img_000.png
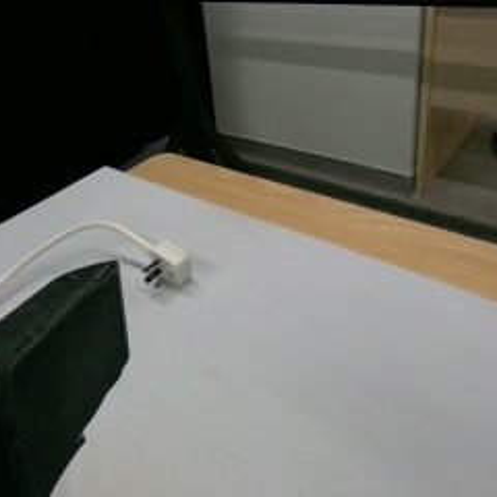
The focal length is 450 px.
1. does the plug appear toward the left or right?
left
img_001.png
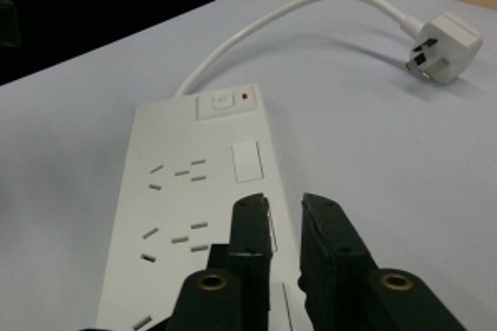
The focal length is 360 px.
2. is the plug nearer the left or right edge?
right
